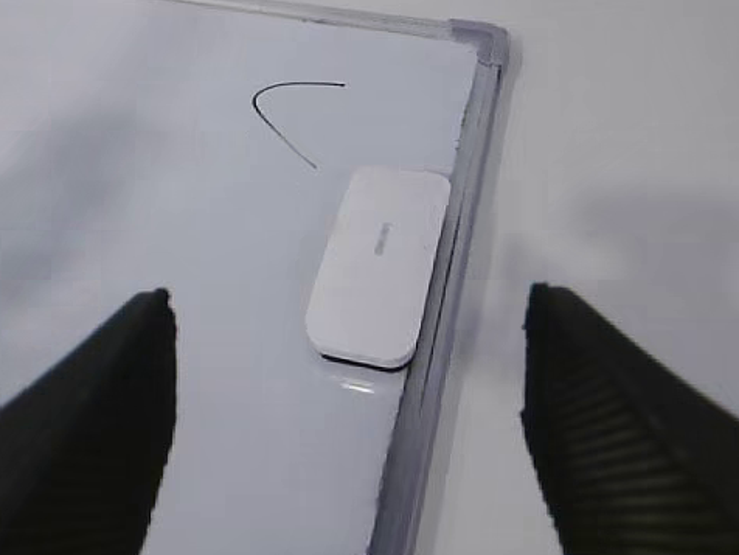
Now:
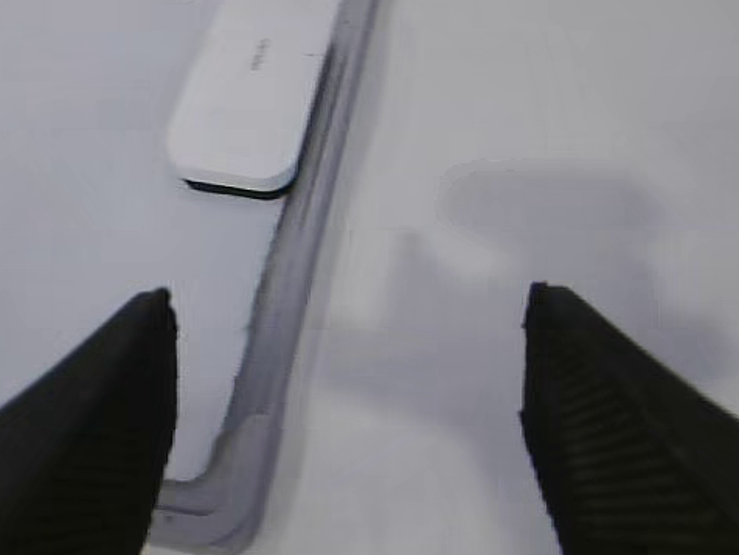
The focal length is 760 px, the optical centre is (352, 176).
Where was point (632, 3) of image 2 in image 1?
[728, 169]
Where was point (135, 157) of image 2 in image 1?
[276, 328]
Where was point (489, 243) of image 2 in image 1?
hidden
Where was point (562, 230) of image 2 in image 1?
hidden
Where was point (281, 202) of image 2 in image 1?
[403, 376]
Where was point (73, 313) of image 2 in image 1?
[229, 479]
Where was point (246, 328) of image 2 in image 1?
[376, 500]
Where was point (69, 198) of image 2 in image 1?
[221, 367]
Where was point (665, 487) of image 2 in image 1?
on the gripper
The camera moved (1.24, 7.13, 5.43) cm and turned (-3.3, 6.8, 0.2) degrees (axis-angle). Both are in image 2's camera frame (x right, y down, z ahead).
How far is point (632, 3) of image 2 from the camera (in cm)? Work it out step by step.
Same point in image 1: (728, 169)
Lens distortion: small
With the camera's turn undone = (728, 169) rotated by (3.3, -6.8, -0.2) degrees = (622, 125)
Parallax in y = 125 - 3 = 122 px
Pixels from centre = 125 - 176 = -51 px
Depth = (focal length * move down - pixels from centre * move ahead) / parallax = (760 * 7.13 - (-51) * 5.43) / 122 = (5418.8 - (-276.93)) / 122 = 5695.73 / 122 = 46.7 cm
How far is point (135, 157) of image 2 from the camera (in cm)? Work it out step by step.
Same point in image 1: (276, 328)
Lens distortion: small
With the camera's turn undone = (276, 328) rotated by (3.3, -6.8, -0.2) degrees = (185, 286)
Parallax in y = 286 - 157 = 129 px
Pixels from centre = 286 - 176 = 110 px
Depth = (focal length * move down - pixels from centre * move ahead) / parallax = (760 * 7.13 - 110 * 5.43) / 129 = (5418.8 - 597.3) / 129 = 4821.5 / 129 = 37.4 cm
